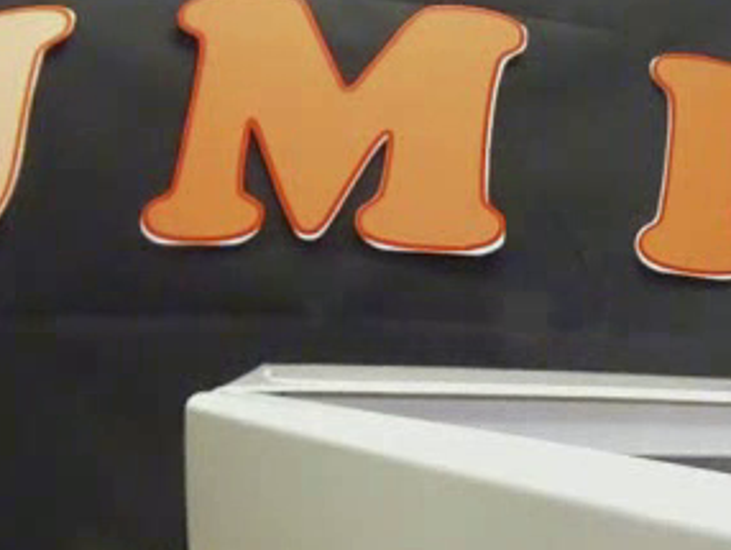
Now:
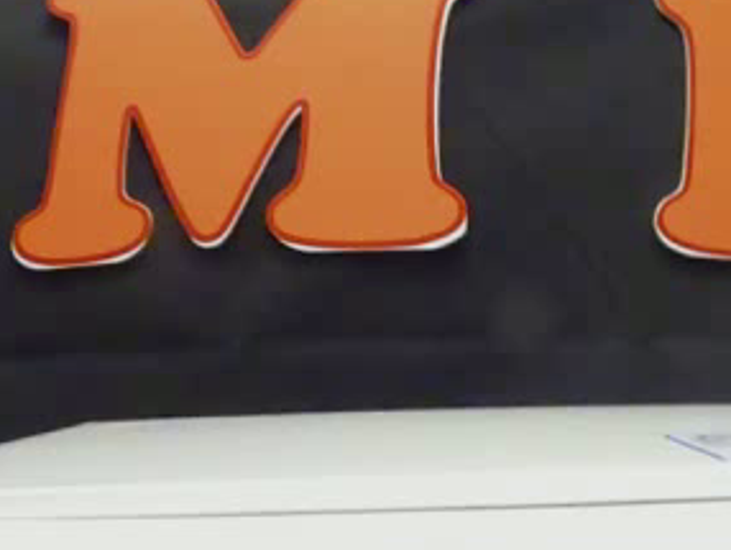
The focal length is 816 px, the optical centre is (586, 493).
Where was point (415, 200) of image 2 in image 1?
[467, 217]
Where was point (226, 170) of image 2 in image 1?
[326, 180]
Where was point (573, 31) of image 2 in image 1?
[588, 91]
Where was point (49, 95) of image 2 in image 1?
[178, 100]
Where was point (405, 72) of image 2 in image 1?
[467, 117]
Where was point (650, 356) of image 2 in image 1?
[626, 344]
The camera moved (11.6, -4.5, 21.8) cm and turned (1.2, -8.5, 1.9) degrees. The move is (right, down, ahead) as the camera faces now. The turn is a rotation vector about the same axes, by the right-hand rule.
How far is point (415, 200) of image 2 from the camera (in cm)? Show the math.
Match in image 1: (467, 217)
Lens distortion: too large to triangulate
Estimated depth ≈ 58.5 cm
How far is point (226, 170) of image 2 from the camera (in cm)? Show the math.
Match in image 1: (326, 180)
Lens distortion: too large to triangulate
Estimated depth ≈ 53.8 cm
